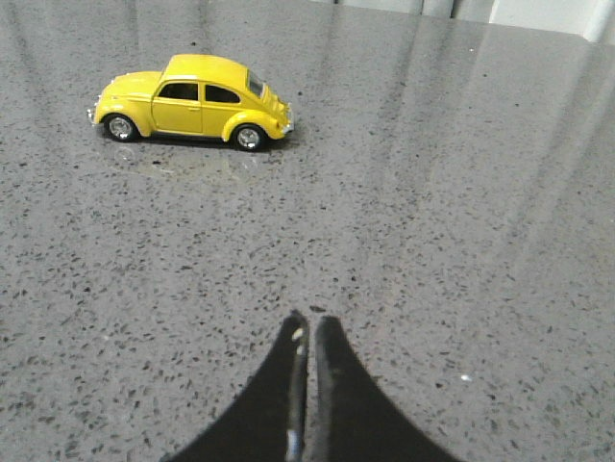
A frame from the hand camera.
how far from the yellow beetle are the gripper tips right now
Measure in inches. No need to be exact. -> 7
